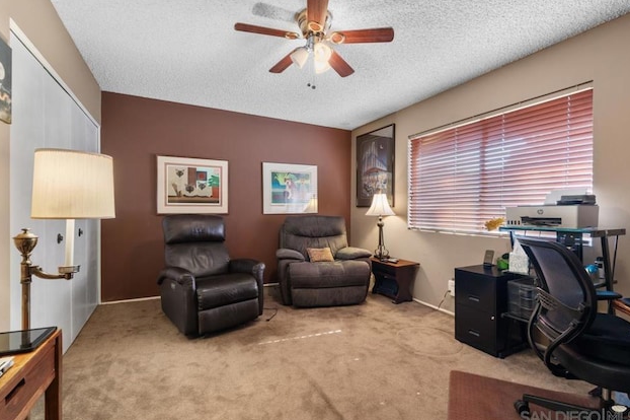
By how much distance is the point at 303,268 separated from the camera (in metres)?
3.27

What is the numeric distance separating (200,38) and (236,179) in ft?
6.57

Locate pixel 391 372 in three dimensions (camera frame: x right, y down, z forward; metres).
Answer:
(0.53, 1.12, 1.99)

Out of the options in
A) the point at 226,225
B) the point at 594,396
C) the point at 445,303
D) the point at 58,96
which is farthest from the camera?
the point at 226,225

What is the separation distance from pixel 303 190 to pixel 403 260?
180 centimetres

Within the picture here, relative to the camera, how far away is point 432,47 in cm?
236

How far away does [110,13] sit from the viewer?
2017 millimetres

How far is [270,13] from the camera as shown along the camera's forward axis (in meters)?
2.00

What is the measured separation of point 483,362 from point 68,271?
258cm

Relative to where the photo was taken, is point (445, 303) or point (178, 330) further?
point (445, 303)

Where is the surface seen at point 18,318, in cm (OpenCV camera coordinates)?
(-157, 57, 156)

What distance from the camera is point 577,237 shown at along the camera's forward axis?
1984 mm

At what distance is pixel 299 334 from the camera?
2605mm

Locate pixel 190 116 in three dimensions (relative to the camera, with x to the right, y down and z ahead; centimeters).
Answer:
(-160, -121, 378)

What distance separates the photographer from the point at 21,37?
160 centimetres

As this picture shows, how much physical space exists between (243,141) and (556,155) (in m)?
3.48

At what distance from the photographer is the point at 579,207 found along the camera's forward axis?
72.3 inches

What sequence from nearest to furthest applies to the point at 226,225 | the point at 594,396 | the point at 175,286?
the point at 594,396, the point at 175,286, the point at 226,225

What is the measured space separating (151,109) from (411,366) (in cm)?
388

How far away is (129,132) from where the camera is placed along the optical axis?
348 cm

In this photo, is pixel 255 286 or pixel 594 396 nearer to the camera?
pixel 594 396

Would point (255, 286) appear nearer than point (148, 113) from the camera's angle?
Yes

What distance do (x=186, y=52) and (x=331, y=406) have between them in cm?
286
